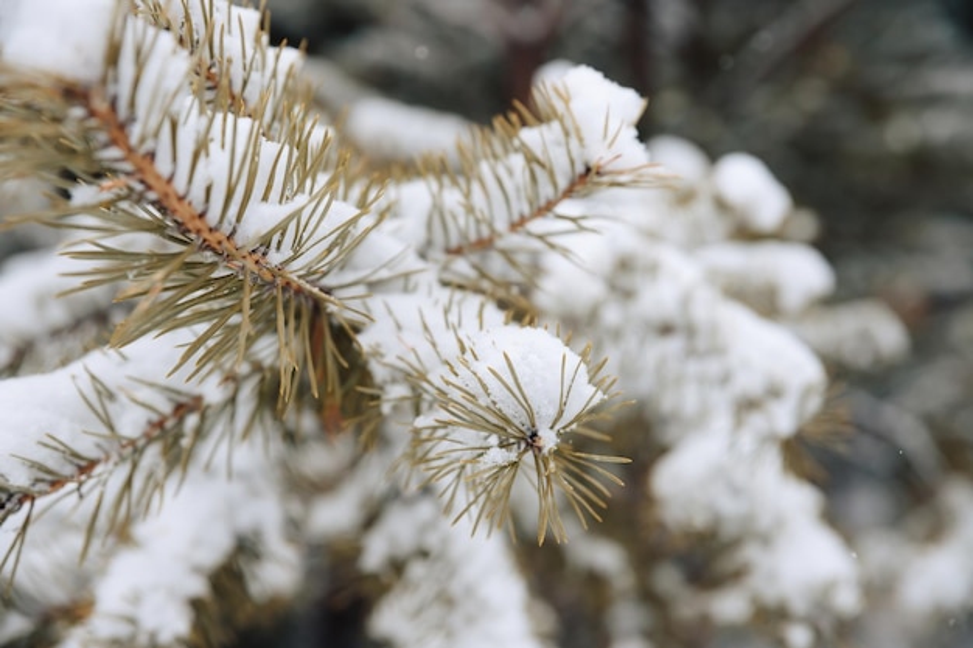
The 3D distance between the clump of snow at 768,274 and the brown twig at 191,212 comes to 43 cm.
The distance from the camera to the brown twig at 191,212 is 29 cm.
